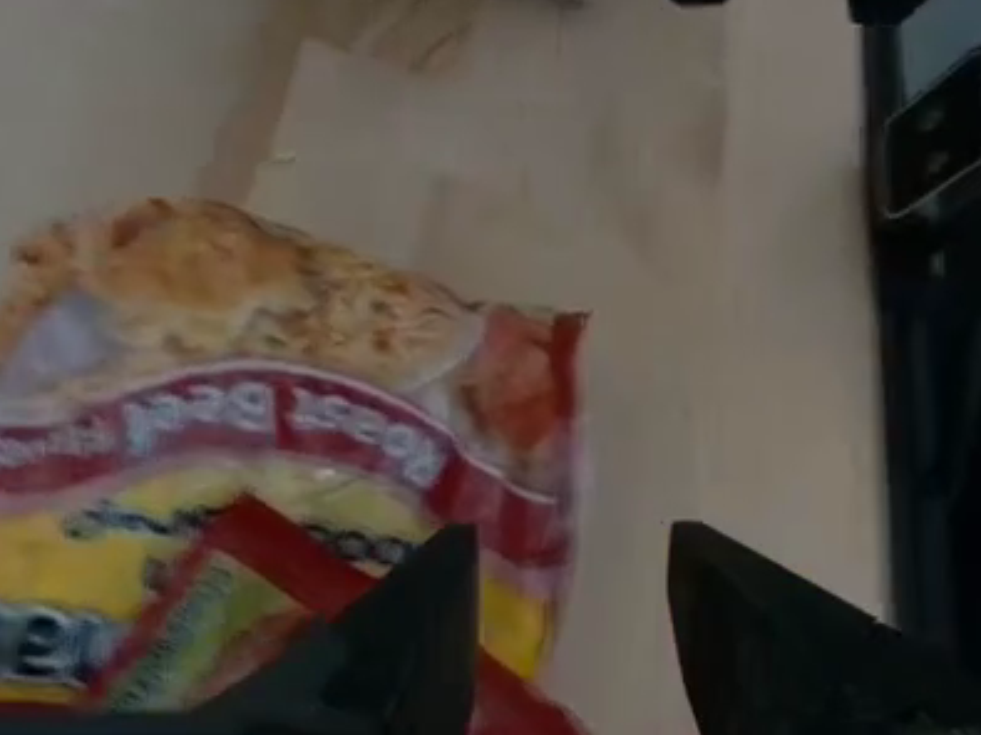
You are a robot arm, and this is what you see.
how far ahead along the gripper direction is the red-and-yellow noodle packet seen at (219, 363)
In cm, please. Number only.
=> 4.5
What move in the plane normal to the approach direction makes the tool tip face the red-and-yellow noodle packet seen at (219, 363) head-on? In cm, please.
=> 6.3 to the left, 1.5 up
